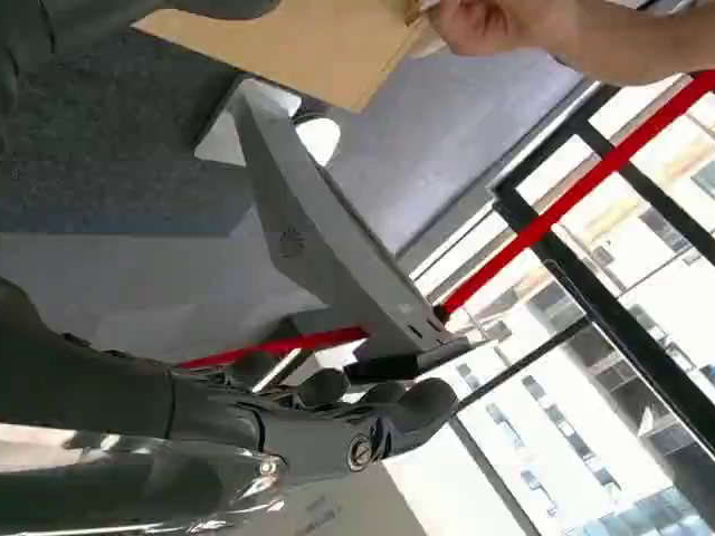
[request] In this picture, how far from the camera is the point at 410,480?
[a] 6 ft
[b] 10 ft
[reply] [b]
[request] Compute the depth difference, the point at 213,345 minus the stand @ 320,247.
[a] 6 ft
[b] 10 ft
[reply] [a]
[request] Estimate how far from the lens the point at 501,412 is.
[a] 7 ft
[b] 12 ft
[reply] [b]
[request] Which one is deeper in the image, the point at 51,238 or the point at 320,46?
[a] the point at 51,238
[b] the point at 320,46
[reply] [a]
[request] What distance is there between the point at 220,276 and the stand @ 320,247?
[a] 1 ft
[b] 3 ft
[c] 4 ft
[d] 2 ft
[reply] [c]
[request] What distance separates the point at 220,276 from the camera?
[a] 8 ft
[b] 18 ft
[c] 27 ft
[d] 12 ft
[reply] [a]
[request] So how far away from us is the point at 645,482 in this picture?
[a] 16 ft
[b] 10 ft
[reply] [b]
